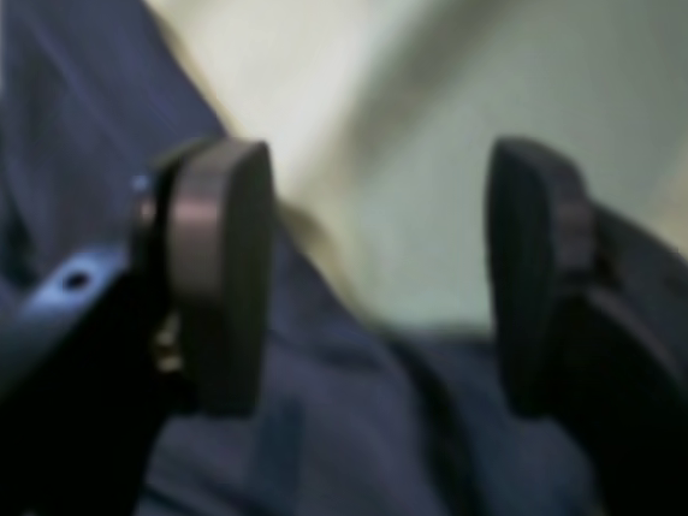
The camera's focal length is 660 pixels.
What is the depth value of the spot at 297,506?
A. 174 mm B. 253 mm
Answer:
A
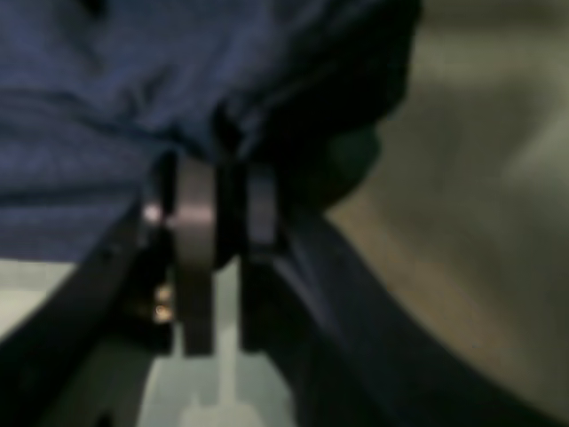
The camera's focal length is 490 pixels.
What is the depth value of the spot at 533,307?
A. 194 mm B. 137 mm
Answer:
B
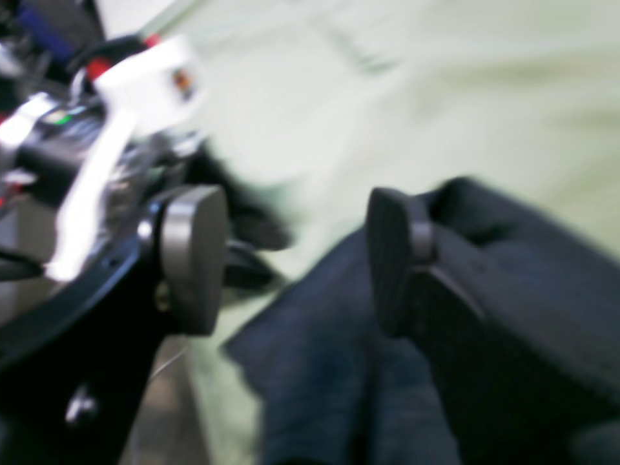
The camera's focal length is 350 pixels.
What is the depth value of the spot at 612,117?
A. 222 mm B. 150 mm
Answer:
A
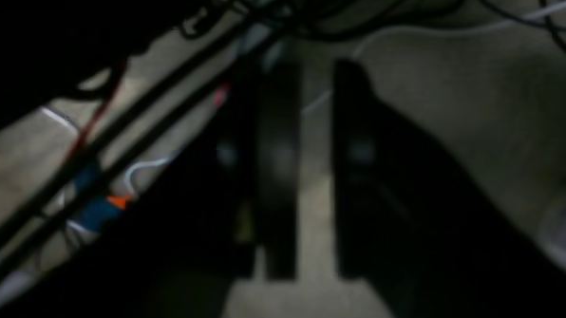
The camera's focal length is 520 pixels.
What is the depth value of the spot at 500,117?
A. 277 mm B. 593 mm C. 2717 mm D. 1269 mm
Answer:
B
